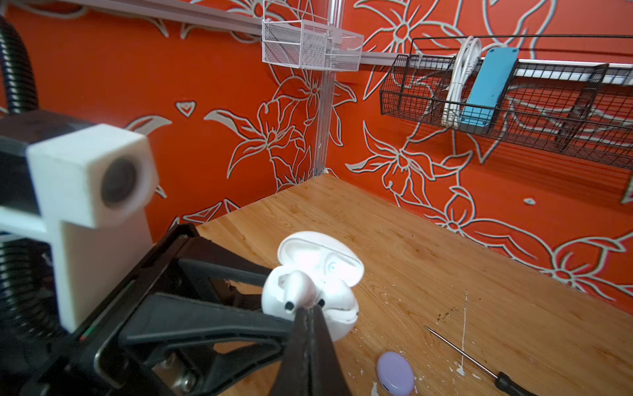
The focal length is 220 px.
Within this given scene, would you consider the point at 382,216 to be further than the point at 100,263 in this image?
Yes

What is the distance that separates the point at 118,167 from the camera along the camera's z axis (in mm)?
88

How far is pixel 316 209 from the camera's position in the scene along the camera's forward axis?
67.0 cm

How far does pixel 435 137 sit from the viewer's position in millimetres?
623

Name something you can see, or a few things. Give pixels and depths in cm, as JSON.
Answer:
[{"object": "screwdriver", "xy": [508, 383], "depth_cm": 30.5}]

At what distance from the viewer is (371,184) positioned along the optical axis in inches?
31.59

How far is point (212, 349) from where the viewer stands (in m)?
0.130

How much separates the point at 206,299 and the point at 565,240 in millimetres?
741

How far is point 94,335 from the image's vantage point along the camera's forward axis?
0.314ft

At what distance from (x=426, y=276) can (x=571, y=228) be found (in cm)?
34.2

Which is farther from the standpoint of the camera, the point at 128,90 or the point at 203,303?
the point at 128,90

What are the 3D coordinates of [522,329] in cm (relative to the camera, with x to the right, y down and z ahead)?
(37.8, 23.0, 39.3)

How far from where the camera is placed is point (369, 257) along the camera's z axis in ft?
1.687

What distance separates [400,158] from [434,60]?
0.257m

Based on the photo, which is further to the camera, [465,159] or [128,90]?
[465,159]

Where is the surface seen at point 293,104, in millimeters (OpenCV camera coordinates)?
(-52, -269, 730)

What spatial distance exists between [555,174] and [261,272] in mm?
675
